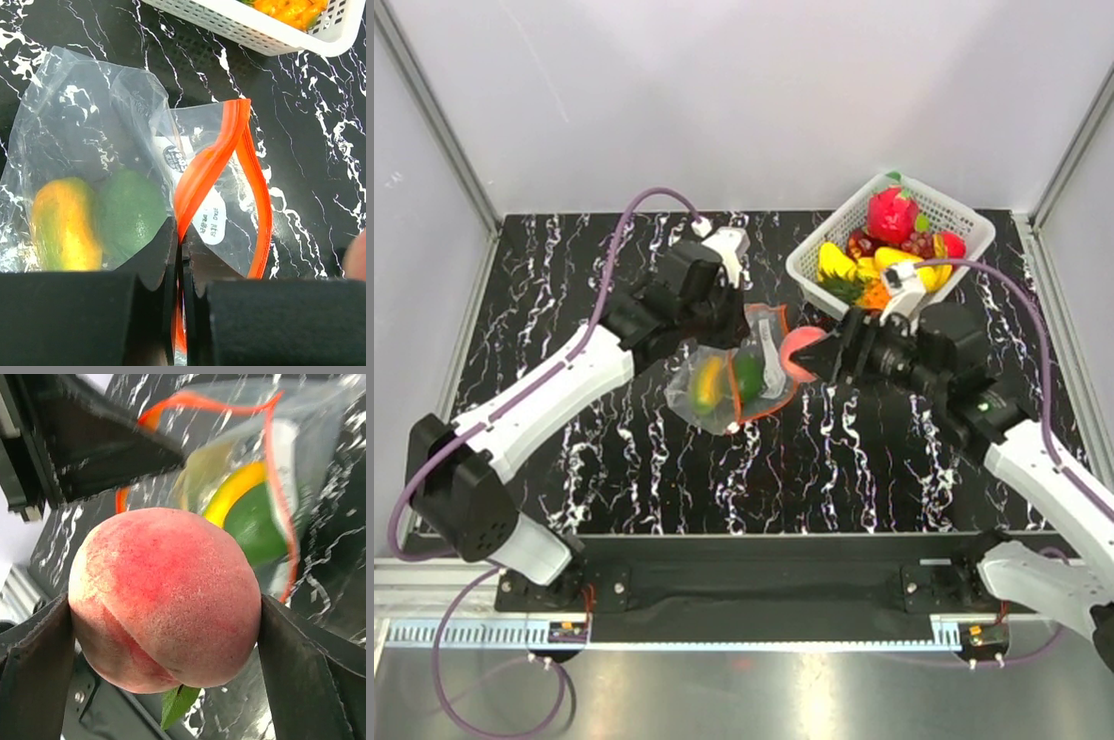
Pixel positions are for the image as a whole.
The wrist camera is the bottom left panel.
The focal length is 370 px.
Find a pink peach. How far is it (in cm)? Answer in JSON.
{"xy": [164, 599], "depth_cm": 11.3}
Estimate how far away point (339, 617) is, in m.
0.34
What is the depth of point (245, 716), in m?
0.38
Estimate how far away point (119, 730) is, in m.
0.48
